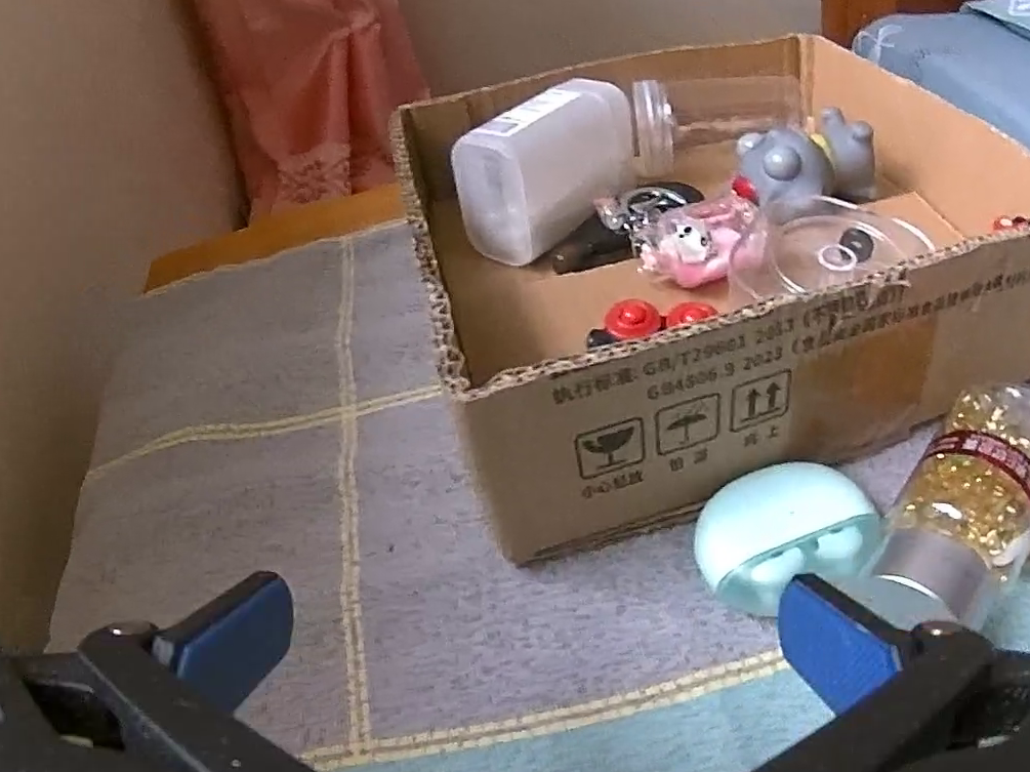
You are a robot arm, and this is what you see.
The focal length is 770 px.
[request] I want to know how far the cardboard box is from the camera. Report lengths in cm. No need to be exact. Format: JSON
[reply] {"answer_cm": 21}
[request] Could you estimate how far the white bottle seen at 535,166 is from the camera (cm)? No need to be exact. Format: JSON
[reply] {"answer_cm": 32}
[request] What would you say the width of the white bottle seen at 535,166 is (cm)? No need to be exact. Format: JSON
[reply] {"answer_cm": 6}
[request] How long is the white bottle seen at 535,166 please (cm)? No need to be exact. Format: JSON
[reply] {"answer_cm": 9}
